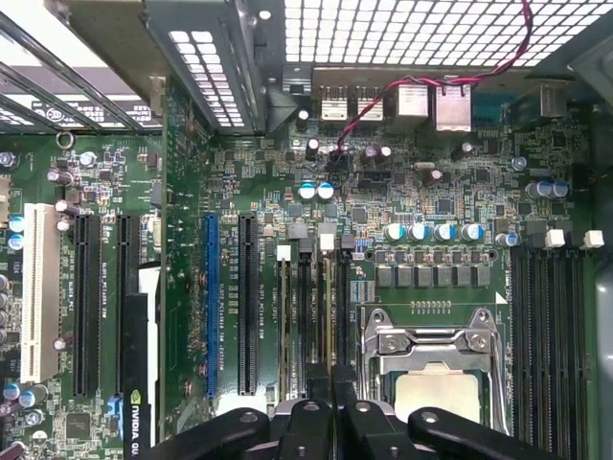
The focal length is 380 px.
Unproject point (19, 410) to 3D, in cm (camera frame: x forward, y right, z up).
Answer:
(19.1, -14.5, -8.9)

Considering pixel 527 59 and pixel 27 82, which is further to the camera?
pixel 527 59

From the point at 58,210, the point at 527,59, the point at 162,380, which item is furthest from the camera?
the point at 58,210

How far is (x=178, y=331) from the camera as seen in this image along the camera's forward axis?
0.459ft

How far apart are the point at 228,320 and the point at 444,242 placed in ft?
0.397

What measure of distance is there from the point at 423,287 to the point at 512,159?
8.5cm

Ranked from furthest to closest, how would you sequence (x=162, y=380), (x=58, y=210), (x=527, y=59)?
1. (x=58, y=210)
2. (x=527, y=59)
3. (x=162, y=380)

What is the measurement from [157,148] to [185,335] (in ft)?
0.342

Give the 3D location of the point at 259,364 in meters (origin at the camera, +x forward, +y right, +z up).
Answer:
(0.195, -0.024, -0.066)

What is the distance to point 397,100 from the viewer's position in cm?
17.8

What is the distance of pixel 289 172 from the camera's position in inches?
7.90

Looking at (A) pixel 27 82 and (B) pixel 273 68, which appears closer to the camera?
(A) pixel 27 82

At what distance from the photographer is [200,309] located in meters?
0.171

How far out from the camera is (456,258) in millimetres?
200

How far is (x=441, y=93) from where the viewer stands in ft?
0.572

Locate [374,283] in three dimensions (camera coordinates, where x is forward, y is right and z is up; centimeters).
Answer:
(20.0, 3.7, -2.5)

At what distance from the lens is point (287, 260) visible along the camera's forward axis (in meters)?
0.179

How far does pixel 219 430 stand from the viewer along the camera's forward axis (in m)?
0.097

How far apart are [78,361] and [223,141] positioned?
13.2 cm

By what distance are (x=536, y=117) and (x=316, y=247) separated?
126 mm

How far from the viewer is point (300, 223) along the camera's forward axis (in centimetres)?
19.6

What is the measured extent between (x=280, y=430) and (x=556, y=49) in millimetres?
177
